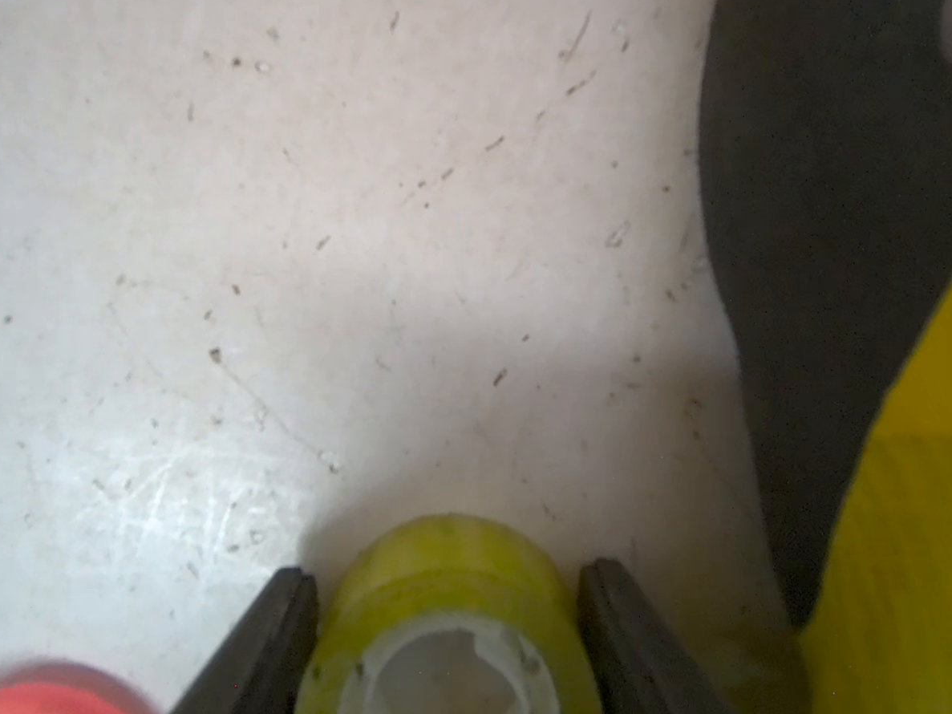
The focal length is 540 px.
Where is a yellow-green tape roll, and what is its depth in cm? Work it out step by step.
Location: (455, 592)
Edges: (318, 646), (582, 646)
Apparent span = 582 - 318 = 264 px
Physical span ≈ 3.9 cm
Depth = focal length · physical span / apparent span = 540 · 3.9 / 264 = 8.0 cm
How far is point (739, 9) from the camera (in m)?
0.087
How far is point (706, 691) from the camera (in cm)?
6.4
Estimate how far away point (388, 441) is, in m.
0.098
